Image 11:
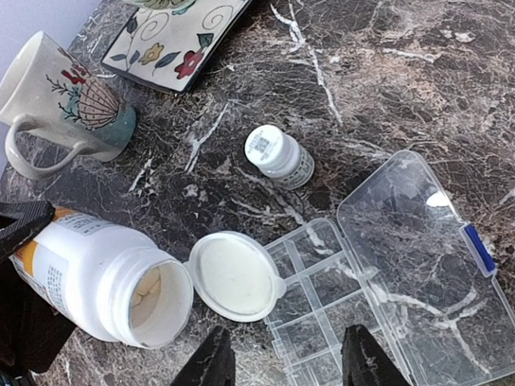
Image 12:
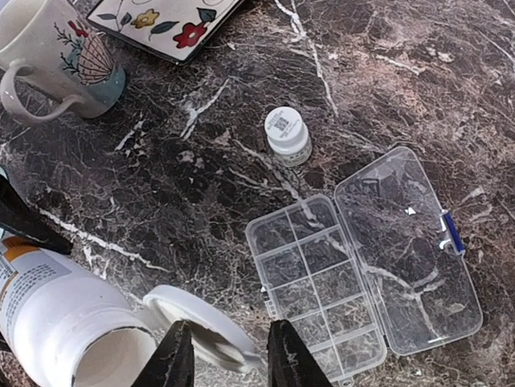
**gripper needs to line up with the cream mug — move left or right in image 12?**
Left.

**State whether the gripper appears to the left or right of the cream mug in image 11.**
Right.

